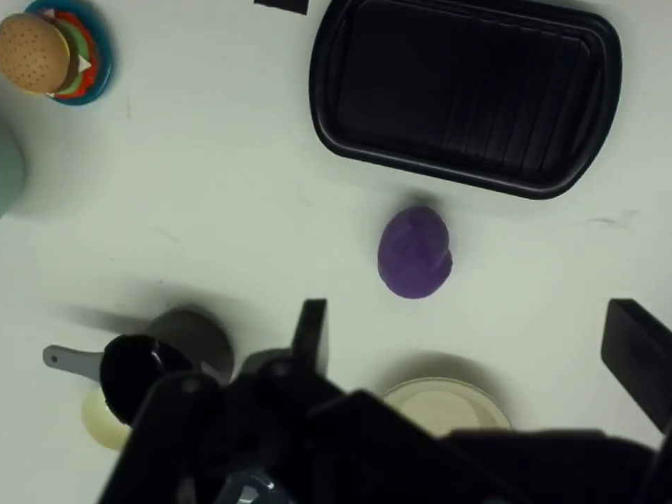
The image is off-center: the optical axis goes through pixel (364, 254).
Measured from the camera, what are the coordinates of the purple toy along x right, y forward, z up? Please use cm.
4.4, 45.6, -0.1
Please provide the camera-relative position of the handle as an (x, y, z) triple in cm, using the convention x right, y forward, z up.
-30.5, 53.1, -11.0
